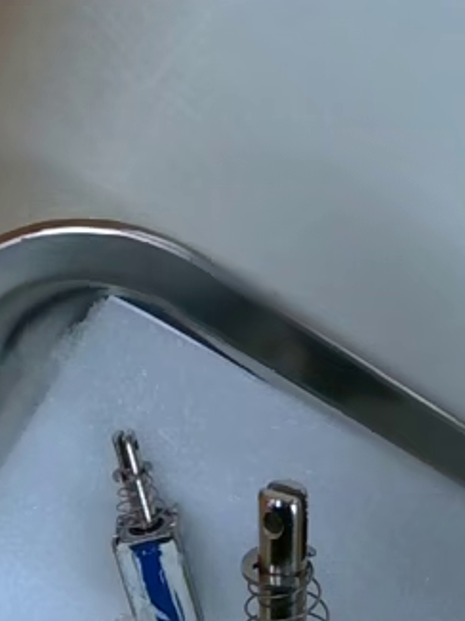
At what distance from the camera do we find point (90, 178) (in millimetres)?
168

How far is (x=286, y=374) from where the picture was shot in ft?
0.488

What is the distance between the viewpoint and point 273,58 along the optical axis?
0.531 feet

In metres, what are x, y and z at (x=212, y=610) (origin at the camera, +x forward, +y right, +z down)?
(0.193, -0.005, 0.079)

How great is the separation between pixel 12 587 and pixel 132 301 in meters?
0.083

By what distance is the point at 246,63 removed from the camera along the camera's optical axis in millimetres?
162

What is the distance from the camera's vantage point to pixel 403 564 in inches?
7.49

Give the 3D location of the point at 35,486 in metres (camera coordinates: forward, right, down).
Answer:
(0.184, -0.048, 0.043)

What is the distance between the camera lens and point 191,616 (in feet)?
0.581

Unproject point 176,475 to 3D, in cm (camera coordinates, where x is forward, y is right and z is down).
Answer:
(18.3, -1.4, 4.1)

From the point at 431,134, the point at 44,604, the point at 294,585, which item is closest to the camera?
the point at 294,585

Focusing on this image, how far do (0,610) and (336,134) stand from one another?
0.476ft

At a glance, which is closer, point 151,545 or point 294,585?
point 294,585

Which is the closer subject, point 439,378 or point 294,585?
point 294,585

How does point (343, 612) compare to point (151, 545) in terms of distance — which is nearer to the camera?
point (151, 545)

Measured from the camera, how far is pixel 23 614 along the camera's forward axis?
193mm

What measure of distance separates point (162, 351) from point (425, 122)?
7.8 centimetres

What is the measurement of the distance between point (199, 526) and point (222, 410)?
1.26 inches

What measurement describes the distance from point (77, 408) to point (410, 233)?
88 millimetres

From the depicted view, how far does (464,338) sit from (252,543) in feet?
0.243

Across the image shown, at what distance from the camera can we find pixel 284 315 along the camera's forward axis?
0.477 feet

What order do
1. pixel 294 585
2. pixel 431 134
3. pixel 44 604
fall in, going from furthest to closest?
pixel 44 604
pixel 431 134
pixel 294 585

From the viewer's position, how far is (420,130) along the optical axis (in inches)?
6.51
